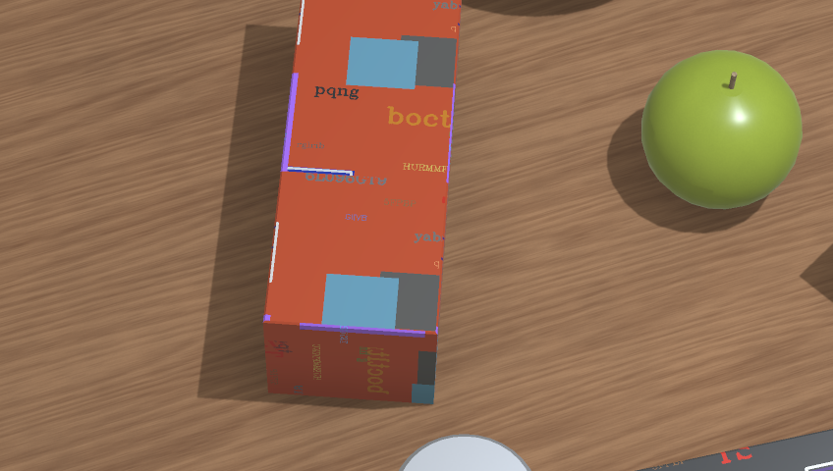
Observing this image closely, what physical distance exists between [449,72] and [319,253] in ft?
0.367

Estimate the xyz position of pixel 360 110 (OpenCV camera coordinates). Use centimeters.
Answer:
(-2.5, -5.6, 103.9)

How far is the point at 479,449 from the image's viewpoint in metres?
0.878

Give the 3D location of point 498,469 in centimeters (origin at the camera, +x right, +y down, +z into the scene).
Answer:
(3.1, 8.8, 87.4)

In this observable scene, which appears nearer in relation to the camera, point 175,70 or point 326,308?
point 326,308

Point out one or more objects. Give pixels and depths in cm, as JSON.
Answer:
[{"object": "box", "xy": [363, 201], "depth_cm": 101.4}]

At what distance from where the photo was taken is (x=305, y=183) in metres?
1.018

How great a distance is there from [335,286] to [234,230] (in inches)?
4.18

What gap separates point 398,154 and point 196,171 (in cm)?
11.9

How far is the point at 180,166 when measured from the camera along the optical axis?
1100 millimetres

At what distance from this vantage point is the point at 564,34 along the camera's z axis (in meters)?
1.145

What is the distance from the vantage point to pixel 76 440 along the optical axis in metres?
1.024

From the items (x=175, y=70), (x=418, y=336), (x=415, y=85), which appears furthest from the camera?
(x=175, y=70)

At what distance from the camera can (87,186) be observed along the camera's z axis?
1.093m

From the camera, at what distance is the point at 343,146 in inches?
40.51

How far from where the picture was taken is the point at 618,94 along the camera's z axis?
112.7cm

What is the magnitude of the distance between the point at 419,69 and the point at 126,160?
15.3 cm

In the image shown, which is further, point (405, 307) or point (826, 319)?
point (826, 319)
